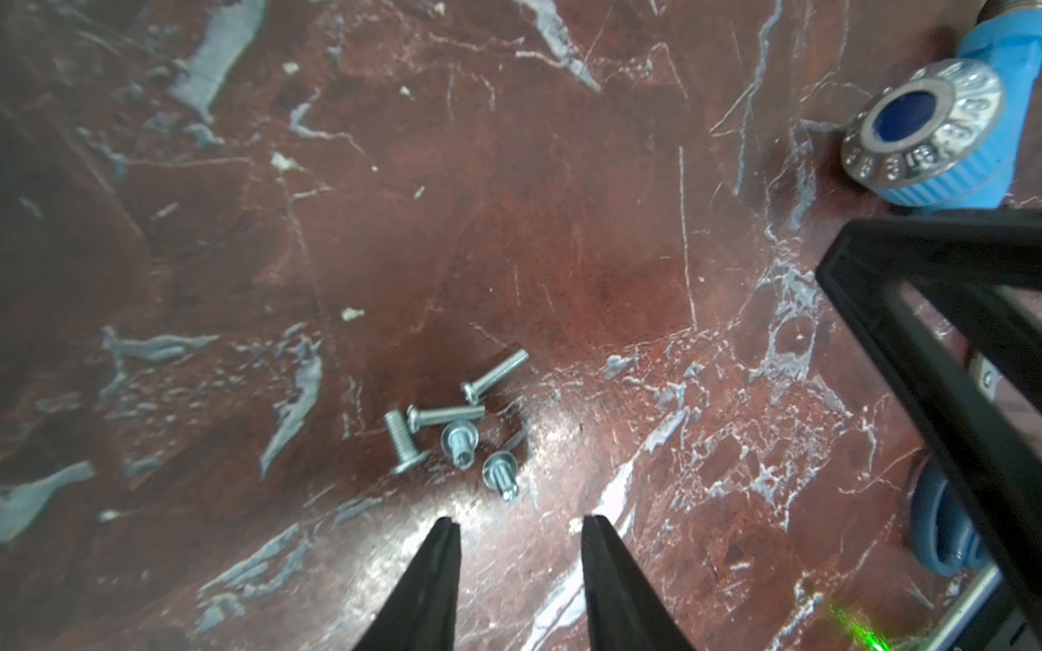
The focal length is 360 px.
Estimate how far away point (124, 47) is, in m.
0.084
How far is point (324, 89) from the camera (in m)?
0.096
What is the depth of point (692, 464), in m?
0.141
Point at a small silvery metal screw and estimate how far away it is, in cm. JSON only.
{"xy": [475, 387], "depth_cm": 11.0}
